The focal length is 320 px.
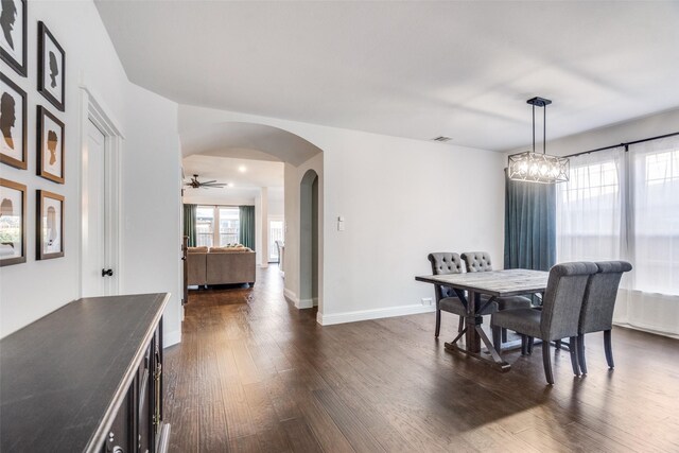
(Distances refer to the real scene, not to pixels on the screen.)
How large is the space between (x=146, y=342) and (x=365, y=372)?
6.71 ft

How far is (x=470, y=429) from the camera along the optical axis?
1.96 meters

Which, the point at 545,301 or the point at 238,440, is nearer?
the point at 238,440

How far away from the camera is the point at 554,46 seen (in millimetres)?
2295

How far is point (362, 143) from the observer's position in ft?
14.4

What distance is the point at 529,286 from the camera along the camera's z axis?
110 inches

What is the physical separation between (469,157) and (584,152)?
1.49 metres

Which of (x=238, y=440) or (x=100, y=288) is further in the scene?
(x=100, y=288)

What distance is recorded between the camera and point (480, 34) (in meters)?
2.17

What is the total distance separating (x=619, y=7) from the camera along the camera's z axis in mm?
1900

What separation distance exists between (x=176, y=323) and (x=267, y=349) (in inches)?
41.3

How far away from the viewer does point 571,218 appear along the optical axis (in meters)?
4.52

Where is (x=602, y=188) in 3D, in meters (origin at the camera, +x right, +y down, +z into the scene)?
(3.44, -0.50, 4.19)

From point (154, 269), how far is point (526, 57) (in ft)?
12.3

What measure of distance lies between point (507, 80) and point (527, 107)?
33.7 inches

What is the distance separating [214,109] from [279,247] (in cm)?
695

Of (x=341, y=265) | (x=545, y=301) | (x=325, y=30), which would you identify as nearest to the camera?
(x=325, y=30)

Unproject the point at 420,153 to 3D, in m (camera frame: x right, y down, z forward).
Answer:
(1.22, -1.10, 4.82)

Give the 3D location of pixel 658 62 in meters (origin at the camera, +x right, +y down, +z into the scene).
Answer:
(2.52, -1.30, 2.53)

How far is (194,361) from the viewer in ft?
9.67

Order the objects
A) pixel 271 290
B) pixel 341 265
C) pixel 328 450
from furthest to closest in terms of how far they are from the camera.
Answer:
1. pixel 271 290
2. pixel 341 265
3. pixel 328 450

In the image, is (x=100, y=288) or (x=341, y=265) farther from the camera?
(x=341, y=265)

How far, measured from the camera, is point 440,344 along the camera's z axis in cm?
343
